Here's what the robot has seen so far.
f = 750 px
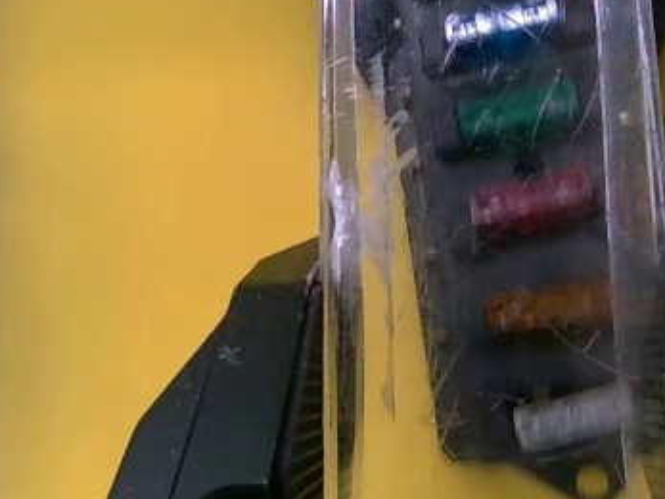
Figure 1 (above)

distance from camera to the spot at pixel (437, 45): 10.1 centimetres.
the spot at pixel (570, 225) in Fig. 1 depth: 9.6 centimetres.
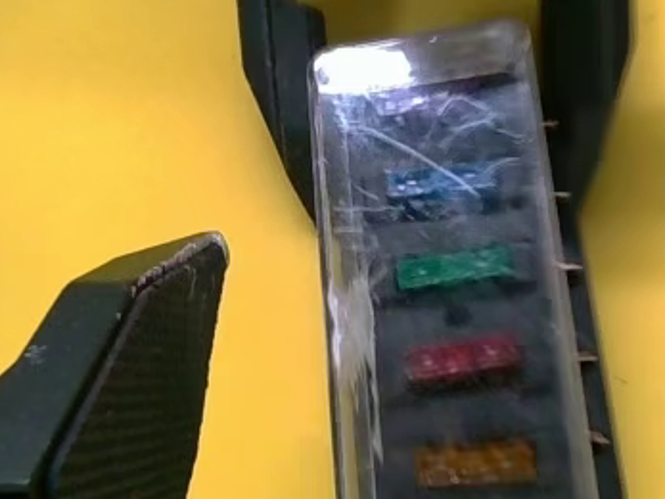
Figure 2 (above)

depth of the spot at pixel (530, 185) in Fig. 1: 9.9 centimetres.
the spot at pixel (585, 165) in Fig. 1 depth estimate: 9.6 centimetres.
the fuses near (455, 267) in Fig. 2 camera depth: 12.7 centimetres.
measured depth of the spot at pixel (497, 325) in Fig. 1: 10.0 centimetres.
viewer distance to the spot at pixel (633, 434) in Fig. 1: 8.8 centimetres.
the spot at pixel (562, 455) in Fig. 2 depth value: 12.2 centimetres.
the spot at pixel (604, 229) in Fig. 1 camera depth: 9.4 centimetres.
